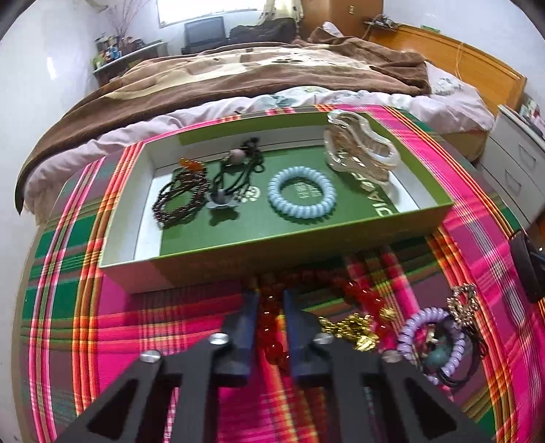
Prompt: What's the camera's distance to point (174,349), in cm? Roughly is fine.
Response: 11 centimetres.

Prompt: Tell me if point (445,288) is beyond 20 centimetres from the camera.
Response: Nope.

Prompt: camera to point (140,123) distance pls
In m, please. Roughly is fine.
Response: 0.42 metres.

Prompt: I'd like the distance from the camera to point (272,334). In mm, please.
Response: 111 millimetres.

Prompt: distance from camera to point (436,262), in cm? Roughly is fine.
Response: 13 centimetres.

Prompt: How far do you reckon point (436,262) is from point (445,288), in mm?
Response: 22 millimetres.

